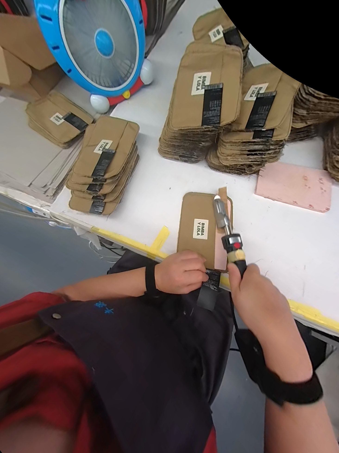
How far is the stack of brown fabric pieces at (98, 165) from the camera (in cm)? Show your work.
Edge pixels: (122, 119), (86, 213)
Real span ≈ 27.5 cm
Apparent span = √((122 − 86)² + (213 − 119)²) = 101 px
Focal length ≈ 150 px
Depth = focal length × real span ÷ apparent span = 150 × 27.5 ÷ 101 = 40.8 cm
